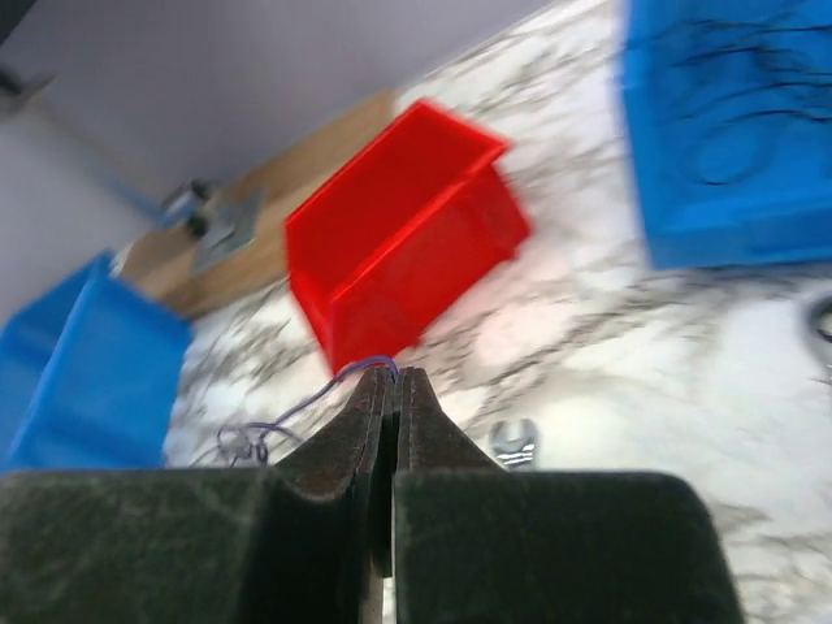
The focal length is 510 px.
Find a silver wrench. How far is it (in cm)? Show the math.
Pixel: (515, 454)
Edge pixels: (490, 444), (536, 444)
Size in pixels = 536 - 490 = 46 px
Real size ≈ 2.5 cm
Depth = focal length · real size / size in pixels = 510 · 2.5 / 46 = 27.7 cm
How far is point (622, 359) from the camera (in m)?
0.272
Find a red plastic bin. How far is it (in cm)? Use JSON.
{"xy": [417, 217], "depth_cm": 29.9}
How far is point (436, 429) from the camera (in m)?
0.096
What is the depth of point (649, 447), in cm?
24.2
